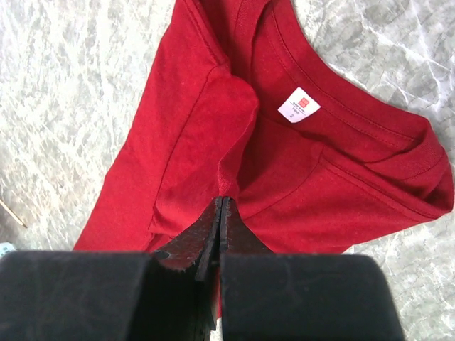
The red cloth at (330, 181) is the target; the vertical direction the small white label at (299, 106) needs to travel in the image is down.
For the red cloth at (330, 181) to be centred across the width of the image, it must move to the left.
